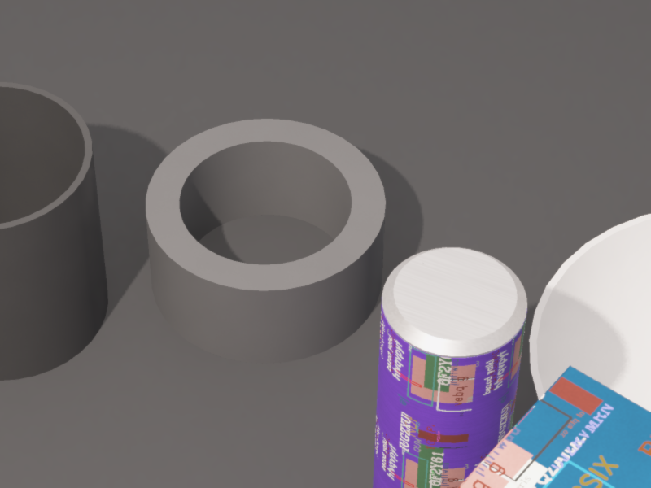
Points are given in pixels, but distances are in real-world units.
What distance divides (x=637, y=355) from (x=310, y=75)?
237 mm

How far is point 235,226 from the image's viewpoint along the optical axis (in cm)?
92.2

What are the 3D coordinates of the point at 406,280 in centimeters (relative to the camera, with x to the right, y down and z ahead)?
(3.0, 1.3, 71.9)

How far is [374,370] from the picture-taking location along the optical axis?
863mm

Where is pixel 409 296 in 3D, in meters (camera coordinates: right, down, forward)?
(0.031, 0.019, 0.714)

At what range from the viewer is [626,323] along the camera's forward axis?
86.4 cm

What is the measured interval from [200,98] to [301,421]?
0.688 ft

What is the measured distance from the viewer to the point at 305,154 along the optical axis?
0.892m

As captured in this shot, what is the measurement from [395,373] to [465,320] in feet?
0.118

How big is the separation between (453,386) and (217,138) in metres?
0.227

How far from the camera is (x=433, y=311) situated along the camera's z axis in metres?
0.709

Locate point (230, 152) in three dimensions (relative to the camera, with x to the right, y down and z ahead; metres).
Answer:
(-0.043, -0.041, 0.892)

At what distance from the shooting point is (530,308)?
0.889 metres

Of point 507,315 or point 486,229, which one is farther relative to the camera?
point 486,229

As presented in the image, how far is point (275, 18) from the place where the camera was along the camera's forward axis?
1.024 m

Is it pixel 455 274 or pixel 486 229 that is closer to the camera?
pixel 455 274

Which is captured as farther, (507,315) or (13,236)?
(13,236)

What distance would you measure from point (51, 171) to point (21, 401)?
0.104 meters

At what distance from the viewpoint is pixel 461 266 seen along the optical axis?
2.377 ft

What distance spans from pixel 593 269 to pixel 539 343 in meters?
0.055

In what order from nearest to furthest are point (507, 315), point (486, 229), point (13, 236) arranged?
point (507, 315) < point (13, 236) < point (486, 229)

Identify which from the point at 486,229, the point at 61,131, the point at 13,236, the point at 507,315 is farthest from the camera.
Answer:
the point at 486,229

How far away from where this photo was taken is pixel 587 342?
85.0cm
